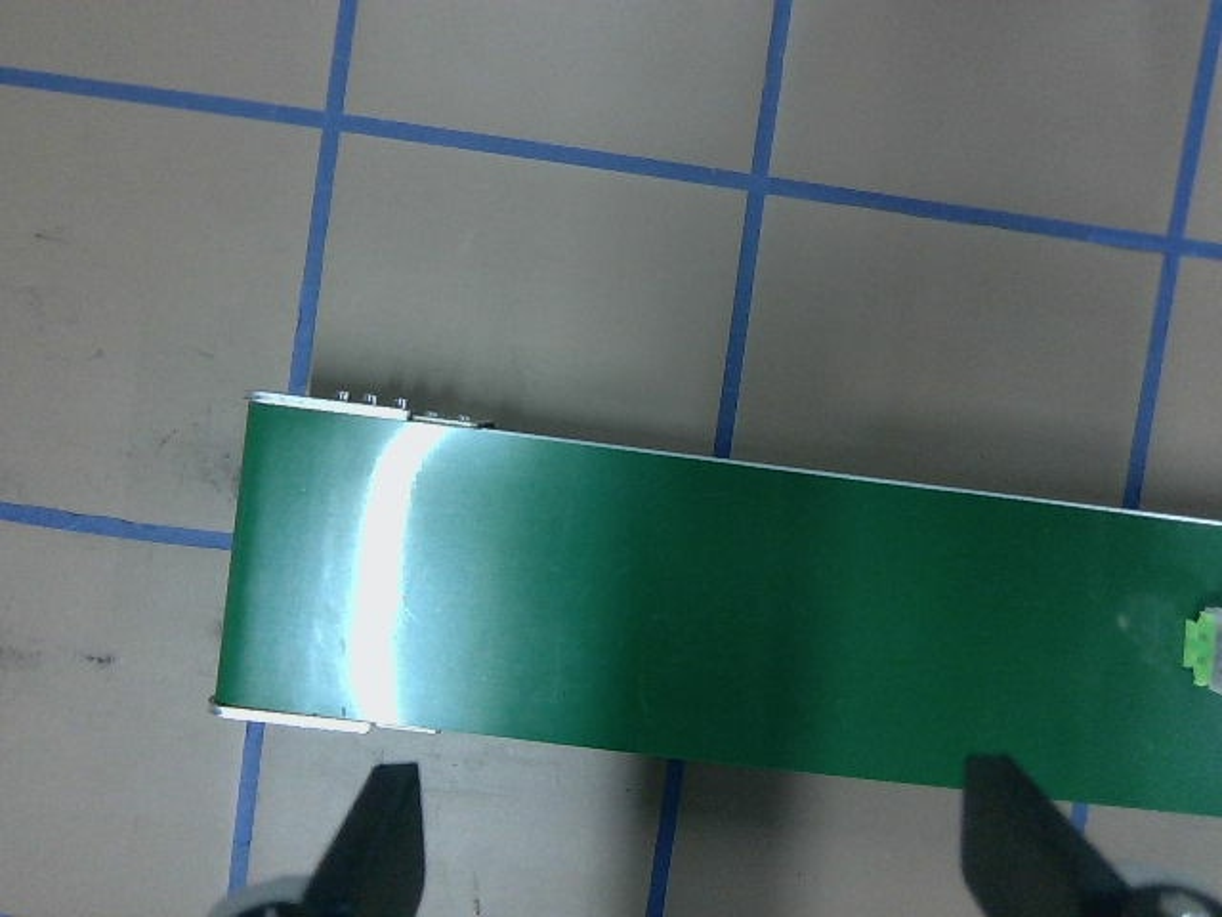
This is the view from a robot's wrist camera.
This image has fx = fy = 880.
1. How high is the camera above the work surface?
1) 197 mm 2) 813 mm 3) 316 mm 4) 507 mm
4)
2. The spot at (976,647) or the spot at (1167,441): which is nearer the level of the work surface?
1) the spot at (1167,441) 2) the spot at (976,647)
1)
